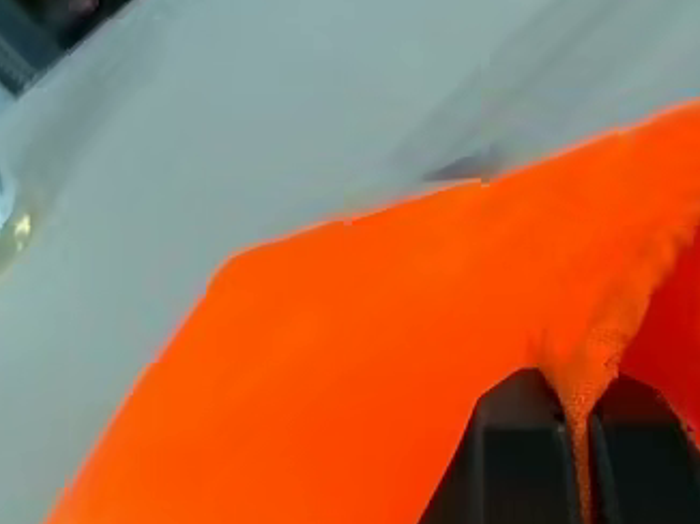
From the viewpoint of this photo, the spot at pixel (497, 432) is 7.2cm away.
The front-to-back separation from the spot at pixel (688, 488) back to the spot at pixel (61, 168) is 38.9cm.
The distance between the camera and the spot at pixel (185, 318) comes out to 27.8cm.
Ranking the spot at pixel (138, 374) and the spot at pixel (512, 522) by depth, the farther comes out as the spot at pixel (138, 374).
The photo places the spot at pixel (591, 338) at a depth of 8.4cm.
